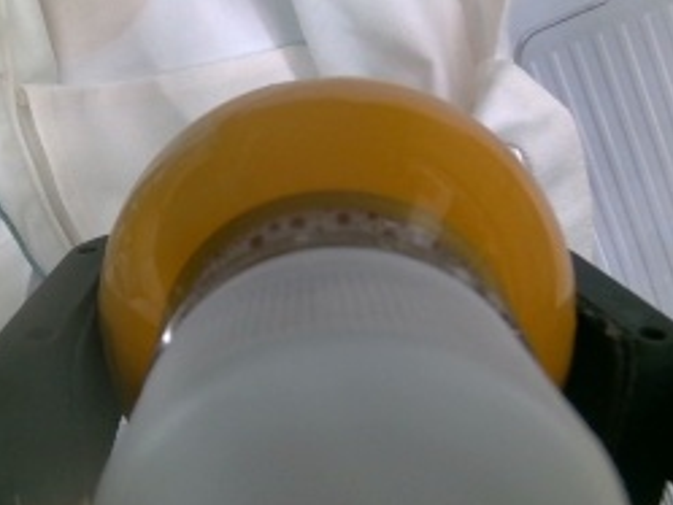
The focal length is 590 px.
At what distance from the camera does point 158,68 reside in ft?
0.905

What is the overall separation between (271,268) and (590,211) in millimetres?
151

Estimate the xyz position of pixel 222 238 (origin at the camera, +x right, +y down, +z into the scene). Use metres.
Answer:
(-0.015, -0.002, 0.078)

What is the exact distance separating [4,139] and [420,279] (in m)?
0.203

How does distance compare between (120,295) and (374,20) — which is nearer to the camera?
(120,295)

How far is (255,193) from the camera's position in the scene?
0.259 ft

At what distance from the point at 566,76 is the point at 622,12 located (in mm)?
36

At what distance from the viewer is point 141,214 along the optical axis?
80 millimetres

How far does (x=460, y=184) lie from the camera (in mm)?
83

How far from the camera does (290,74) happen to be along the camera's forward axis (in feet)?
0.907

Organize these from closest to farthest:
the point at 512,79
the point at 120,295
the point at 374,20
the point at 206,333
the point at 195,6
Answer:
the point at 206,333 → the point at 120,295 → the point at 512,79 → the point at 374,20 → the point at 195,6

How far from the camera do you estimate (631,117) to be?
0.939ft

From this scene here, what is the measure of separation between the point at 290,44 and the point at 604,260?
0.182 metres

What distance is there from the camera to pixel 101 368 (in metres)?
0.083

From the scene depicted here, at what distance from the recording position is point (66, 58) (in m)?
0.267

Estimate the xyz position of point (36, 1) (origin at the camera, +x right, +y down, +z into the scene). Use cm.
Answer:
(-13.1, -11.0, 23.8)

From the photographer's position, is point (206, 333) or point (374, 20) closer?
point (206, 333)

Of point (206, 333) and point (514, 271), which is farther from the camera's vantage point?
point (514, 271)

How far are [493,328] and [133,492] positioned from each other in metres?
0.040

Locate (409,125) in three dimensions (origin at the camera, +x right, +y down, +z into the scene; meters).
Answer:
(0.010, -0.017, 0.081)

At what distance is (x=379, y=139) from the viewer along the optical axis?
81 millimetres

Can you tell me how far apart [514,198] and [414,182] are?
0.015 metres

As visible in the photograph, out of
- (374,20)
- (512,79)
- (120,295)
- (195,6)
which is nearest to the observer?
(120,295)
